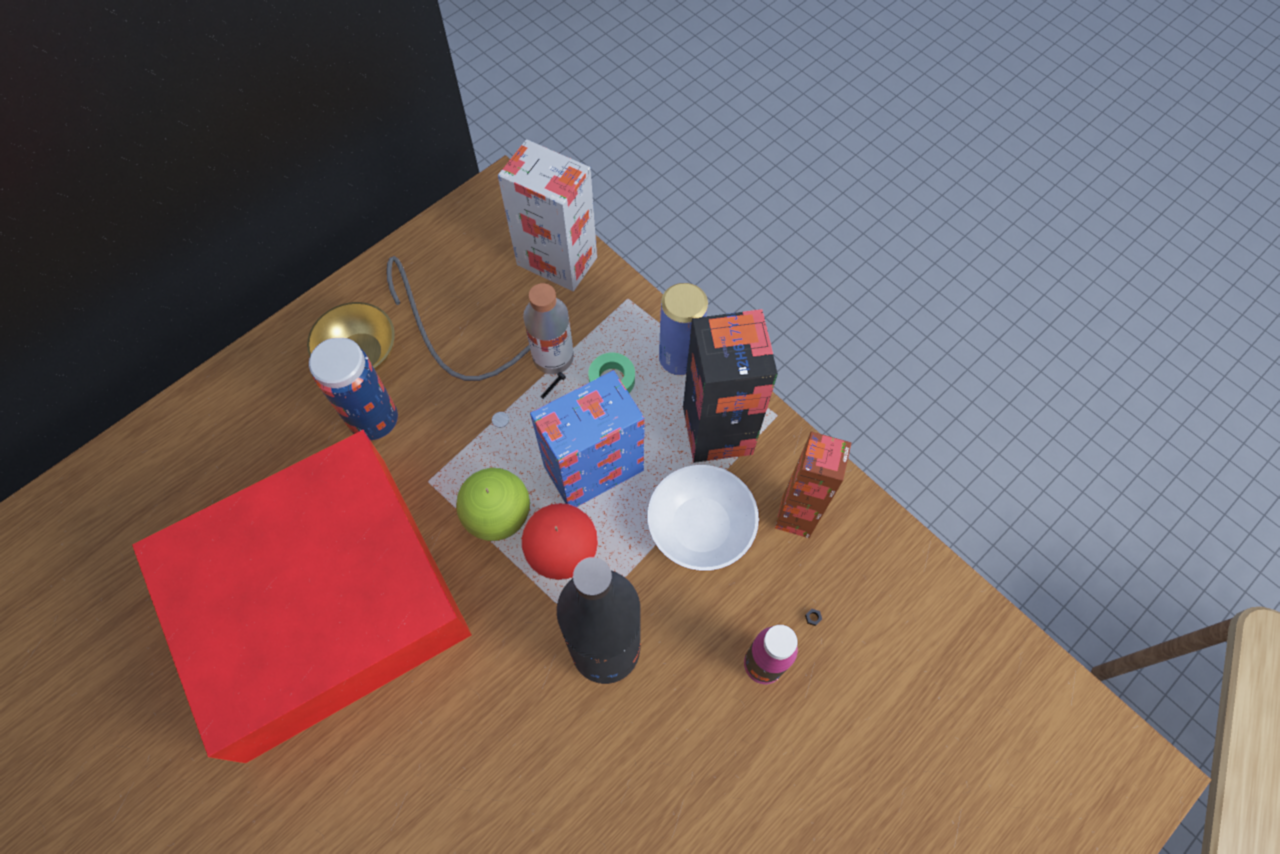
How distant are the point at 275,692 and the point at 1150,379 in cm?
185.5

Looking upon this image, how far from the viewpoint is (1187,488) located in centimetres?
180.2

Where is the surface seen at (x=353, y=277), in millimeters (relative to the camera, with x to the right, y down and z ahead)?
(-381, -199, 1155)

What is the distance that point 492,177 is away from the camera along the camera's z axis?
1226mm

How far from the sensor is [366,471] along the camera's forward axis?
0.94 m

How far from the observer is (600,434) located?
0.89 metres

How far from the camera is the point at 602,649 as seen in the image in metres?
0.76

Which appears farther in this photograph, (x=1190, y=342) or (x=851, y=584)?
(x=1190, y=342)

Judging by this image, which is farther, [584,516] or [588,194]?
[588,194]

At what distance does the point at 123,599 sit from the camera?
0.97 m

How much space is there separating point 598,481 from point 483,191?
48.5 centimetres

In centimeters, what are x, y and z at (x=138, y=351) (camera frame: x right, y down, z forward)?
(-66.7, -10.0, 115.6)

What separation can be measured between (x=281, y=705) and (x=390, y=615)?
0.423 ft

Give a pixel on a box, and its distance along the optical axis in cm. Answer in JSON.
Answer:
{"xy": [590, 439], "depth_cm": 89.2}

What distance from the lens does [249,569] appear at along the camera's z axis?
89.7 centimetres

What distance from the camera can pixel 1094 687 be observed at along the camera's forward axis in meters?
0.94

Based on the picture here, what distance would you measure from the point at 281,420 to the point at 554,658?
0.45 m

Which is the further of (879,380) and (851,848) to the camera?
(879,380)
